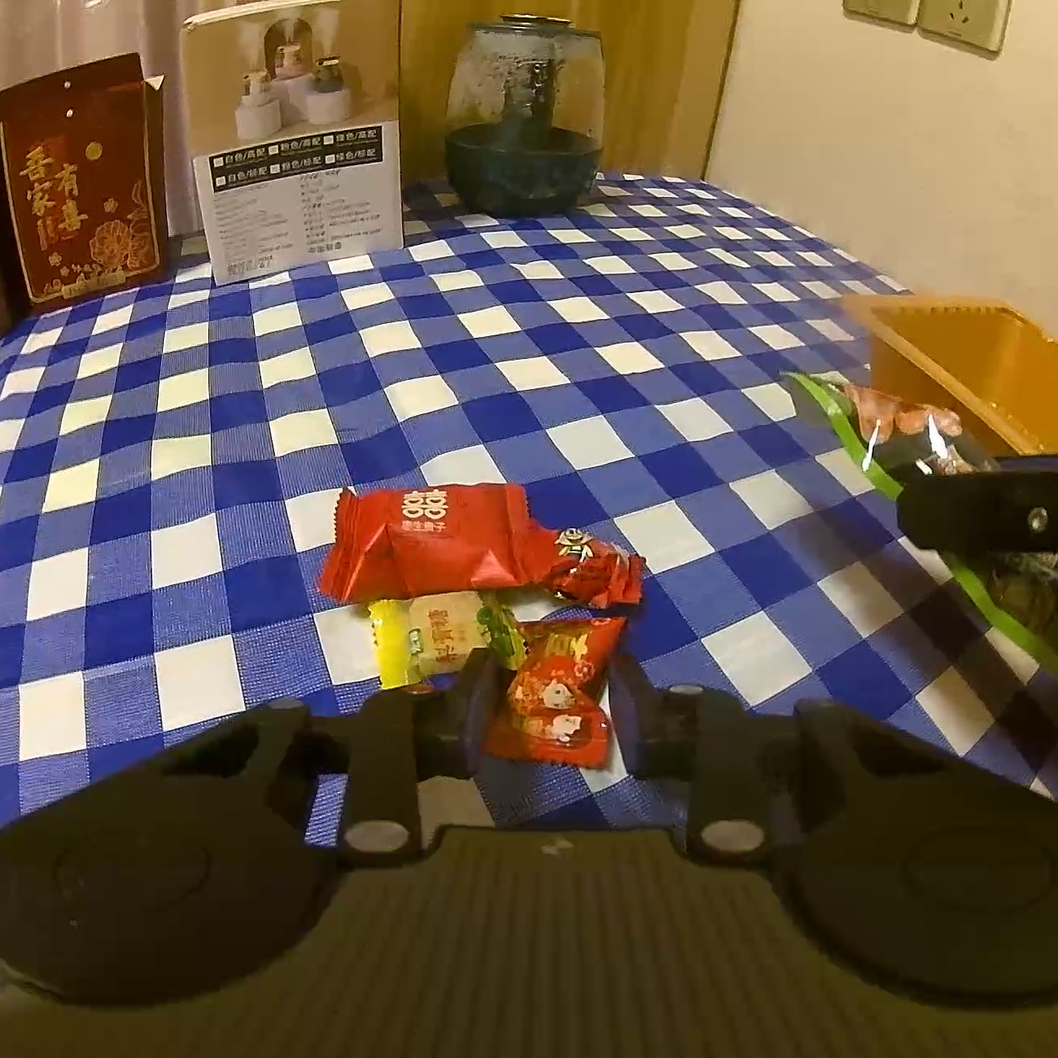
### What's the range from the camera to the small red candy packet located at x=551, y=718?
~14.3 cm

### How long is it, the red pouch located at x=447, y=538?
~5.9 cm

### Depth estimate for the red pouch located at x=447, y=538, please.
~17.9 cm

